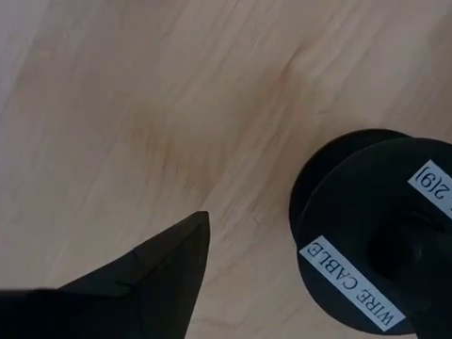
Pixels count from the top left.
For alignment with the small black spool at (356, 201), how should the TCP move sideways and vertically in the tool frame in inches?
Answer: right: 0.7 inches, up: 0.6 inches
